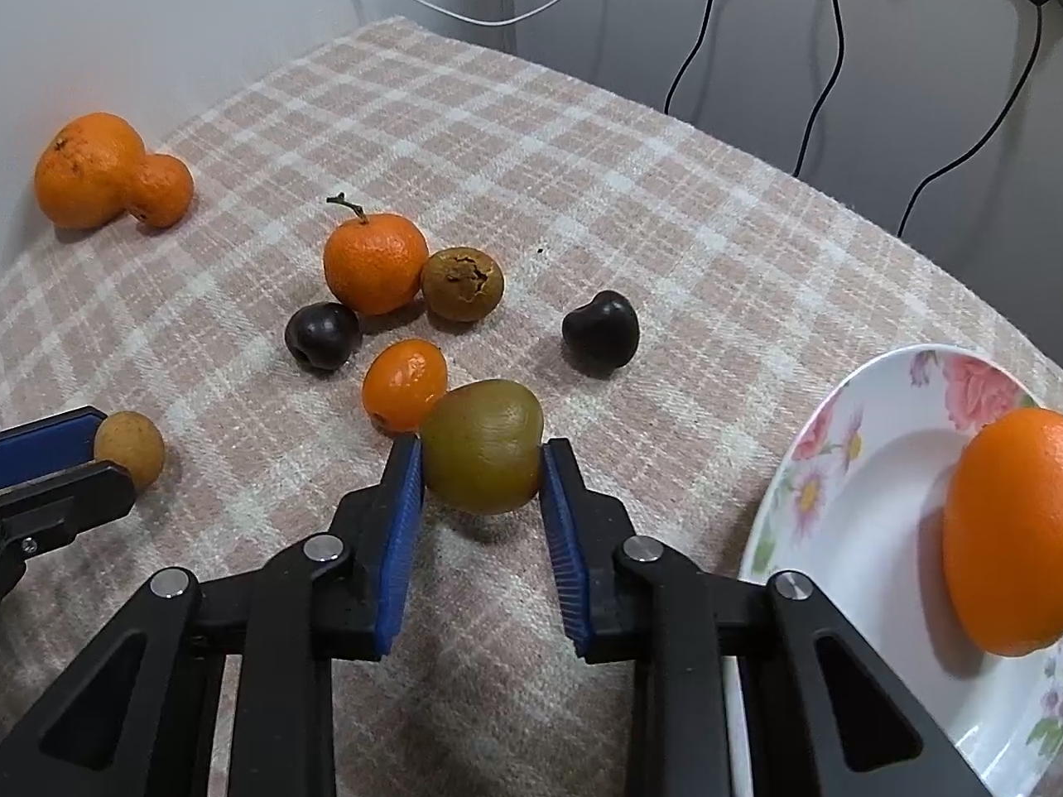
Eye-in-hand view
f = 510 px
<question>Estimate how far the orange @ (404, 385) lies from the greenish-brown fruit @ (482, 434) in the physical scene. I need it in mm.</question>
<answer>Approximately 39 mm.</answer>
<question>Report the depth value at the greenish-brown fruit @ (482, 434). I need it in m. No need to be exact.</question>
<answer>I'd estimate 0.11 m.</answer>
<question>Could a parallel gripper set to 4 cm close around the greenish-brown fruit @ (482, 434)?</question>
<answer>yes</answer>
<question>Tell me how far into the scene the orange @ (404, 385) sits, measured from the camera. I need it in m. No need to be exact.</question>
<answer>Maybe 0.14 m.</answer>
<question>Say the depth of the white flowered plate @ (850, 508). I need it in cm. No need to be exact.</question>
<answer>Looks like 11 cm.</answer>
